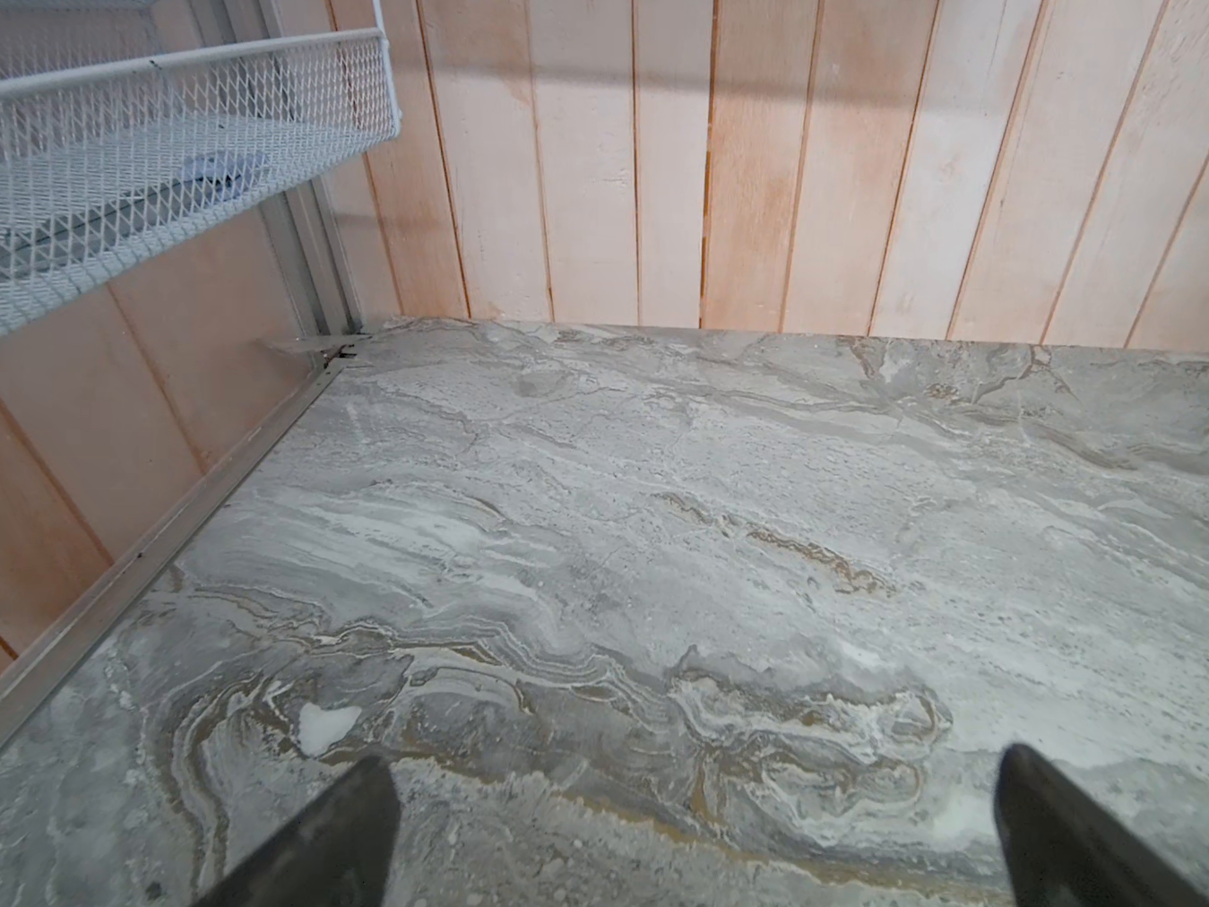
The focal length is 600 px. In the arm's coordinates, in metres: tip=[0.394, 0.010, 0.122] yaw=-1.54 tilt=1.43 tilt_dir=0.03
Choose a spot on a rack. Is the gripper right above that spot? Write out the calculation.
Rack: at (28, 182)
Where the gripper would land: below the image
Gap right in the image: about -0.190 m
Gap up in the image: about 0.136 m
Image right, in the arm's axes = (cos(yaw), sin(yaw)) = (cos(-1.54), sin(-1.54)) = (0.031, -1.000)
Image up, in the arm's axes = (-sin(yaw), cos(yaw)) = (1.000, 0.031)
Move = gap right * image right + gap up * image up = -0.190 * (0.031, -1.000) + 0.136 * (1.000, 0.031) = (0.130, 0.194) m
Target = tip + move = (0.394, 0.010) + (0.130, 0.194) = (0.524, 0.204) m
Distance to move = sqrt(0.130^2 + 0.194^2) = 0.234 m
Lined up (within 0.02 m)? 0.234 >= 0.02, so no
